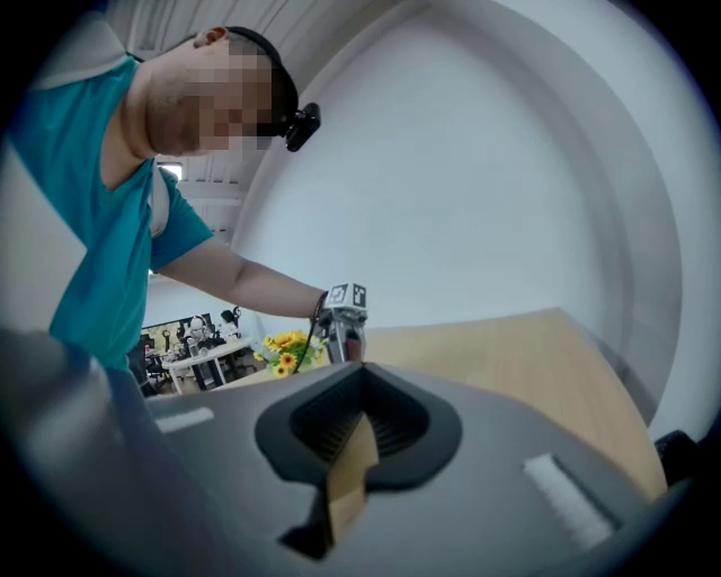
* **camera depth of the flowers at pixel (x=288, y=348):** 407 millimeters
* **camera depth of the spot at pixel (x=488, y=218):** 494 millimeters
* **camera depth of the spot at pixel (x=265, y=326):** 2427 millimeters
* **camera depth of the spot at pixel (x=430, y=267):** 674 millimeters
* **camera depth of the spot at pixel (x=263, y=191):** 1694 millimeters
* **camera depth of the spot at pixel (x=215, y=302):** 3930 millimeters
